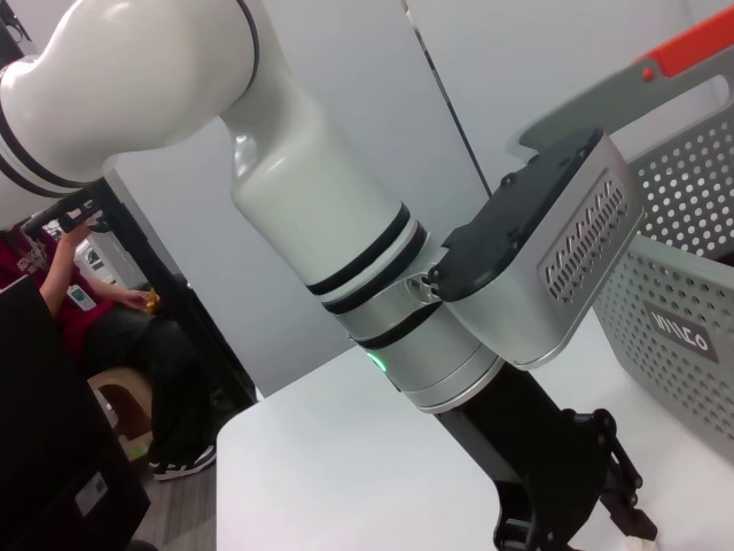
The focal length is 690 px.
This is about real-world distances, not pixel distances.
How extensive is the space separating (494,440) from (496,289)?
0.093 metres

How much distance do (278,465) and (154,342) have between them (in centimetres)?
163.9

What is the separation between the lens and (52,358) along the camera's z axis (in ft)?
2.786

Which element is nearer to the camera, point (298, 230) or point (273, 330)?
point (298, 230)

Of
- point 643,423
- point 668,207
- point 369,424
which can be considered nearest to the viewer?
point 643,423

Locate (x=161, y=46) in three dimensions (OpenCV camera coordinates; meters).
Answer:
(-0.077, -0.085, 0.255)

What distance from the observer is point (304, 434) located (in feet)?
2.226

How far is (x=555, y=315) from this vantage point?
263mm

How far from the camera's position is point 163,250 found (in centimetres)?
127.4

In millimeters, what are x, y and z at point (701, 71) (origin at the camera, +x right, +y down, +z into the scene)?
(239, -152, 514)

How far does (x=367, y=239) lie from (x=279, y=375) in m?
0.662

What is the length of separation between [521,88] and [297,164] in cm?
63.9

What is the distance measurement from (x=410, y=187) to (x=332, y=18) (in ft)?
0.722

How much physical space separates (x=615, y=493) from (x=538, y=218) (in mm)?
177

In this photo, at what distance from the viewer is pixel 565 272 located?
270mm

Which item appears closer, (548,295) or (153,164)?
(548,295)

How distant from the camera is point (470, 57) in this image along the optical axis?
840 millimetres

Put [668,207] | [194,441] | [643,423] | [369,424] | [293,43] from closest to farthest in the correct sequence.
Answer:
[643,423], [668,207], [369,424], [293,43], [194,441]

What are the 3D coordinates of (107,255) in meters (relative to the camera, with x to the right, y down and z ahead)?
(-1.324, -0.122, 3.471)

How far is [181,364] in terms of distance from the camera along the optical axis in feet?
7.294

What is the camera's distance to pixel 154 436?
7.814 feet

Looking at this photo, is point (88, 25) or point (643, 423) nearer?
point (88, 25)

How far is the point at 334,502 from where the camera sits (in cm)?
56.0
